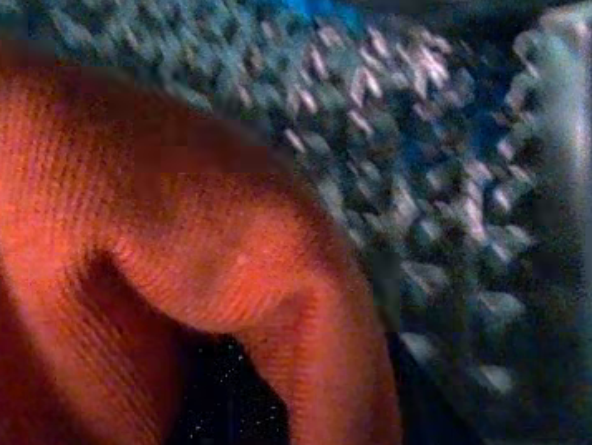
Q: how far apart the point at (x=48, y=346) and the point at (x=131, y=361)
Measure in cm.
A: Close to 1.0 cm.
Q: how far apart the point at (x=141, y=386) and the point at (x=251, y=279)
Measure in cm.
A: Close to 1.9 cm.
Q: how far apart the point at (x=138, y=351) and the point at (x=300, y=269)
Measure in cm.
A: Close to 2.1 cm.
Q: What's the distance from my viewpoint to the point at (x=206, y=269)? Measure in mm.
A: 69 mm from the camera.
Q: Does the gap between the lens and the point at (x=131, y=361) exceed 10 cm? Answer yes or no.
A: no
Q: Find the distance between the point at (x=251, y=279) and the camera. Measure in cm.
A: It's about 7.1 cm away.
